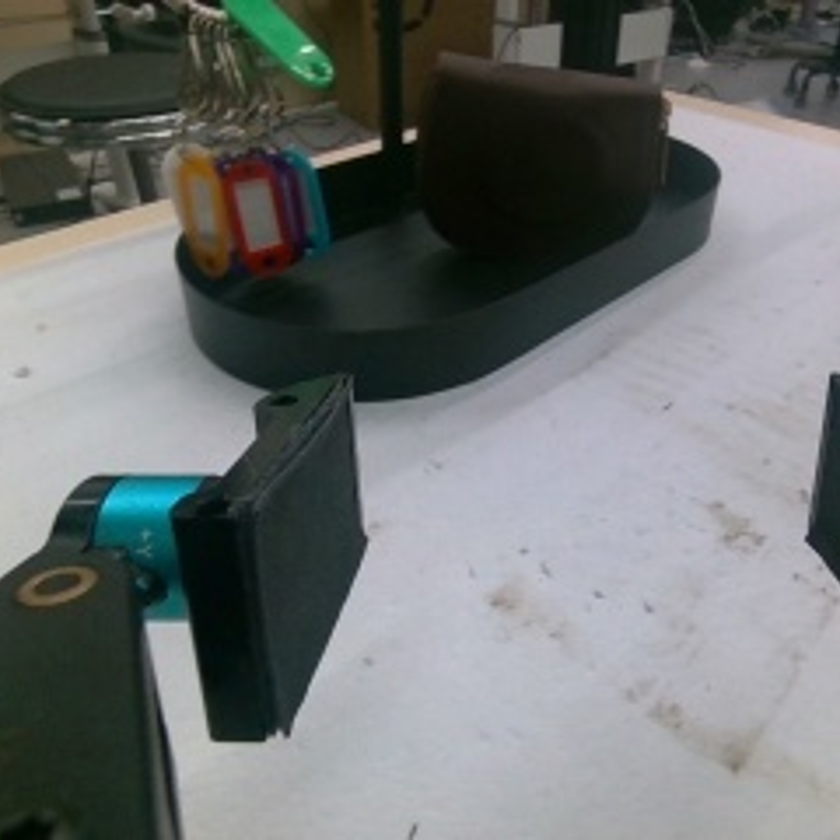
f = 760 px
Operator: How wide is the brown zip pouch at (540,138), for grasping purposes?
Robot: 4.3 inches
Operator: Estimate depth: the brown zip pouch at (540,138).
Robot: 12.8 inches
